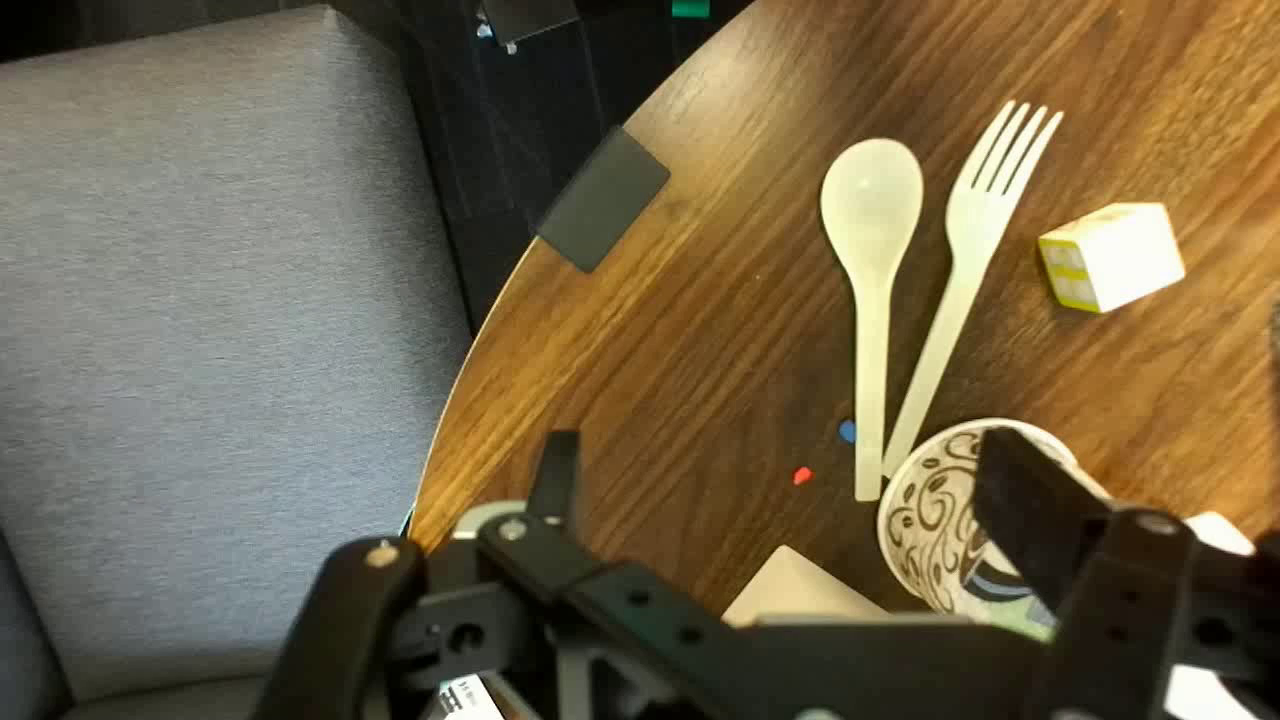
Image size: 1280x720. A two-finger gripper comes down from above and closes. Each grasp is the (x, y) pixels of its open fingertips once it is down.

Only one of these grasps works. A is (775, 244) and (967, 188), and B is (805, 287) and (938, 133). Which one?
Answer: B

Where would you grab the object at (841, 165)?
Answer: [[834, 325], [902, 319]]

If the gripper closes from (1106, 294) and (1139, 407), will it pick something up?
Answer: No

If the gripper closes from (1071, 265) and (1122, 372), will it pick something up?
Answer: No

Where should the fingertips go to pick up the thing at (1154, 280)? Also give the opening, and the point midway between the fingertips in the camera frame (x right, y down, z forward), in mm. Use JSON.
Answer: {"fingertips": [[1075, 150], [1088, 355]], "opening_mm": 80, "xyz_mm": [167, -41, 281]}

